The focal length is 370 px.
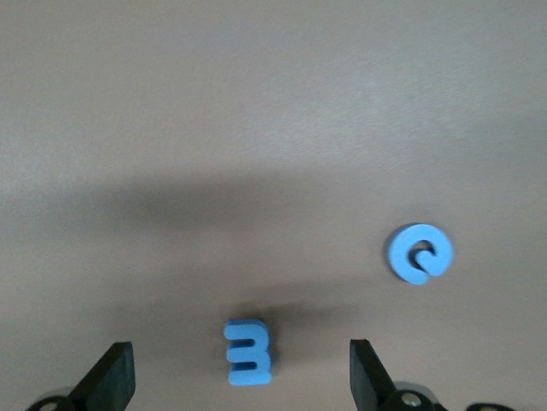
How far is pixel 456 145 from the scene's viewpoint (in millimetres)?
192

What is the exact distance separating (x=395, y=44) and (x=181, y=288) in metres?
0.170

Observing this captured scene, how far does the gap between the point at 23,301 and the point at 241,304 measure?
125 mm

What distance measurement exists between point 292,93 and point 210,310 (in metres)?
0.126

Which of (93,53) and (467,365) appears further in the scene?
(467,365)

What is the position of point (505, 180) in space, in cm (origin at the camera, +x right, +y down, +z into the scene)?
(12.2, -1.3, 19.4)

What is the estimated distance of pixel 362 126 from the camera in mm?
191

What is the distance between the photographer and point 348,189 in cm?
19.5

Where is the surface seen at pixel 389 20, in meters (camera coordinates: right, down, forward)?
(0.057, -0.092, 0.184)

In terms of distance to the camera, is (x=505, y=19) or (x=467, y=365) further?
(x=467, y=365)

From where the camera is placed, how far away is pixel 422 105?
0.189m

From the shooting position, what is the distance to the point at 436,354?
20.7 centimetres

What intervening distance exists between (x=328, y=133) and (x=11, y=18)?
0.172 meters

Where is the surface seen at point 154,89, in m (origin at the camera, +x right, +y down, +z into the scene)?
(-0.062, -0.060, 0.189)

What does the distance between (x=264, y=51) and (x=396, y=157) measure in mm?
87

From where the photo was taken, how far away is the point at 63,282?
20.2 centimetres

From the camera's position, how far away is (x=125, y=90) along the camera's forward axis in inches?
7.43

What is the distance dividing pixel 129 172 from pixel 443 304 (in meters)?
0.186

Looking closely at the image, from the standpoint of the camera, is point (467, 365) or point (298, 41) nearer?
point (298, 41)

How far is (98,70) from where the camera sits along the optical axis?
187 millimetres

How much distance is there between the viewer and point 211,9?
0.603 feet
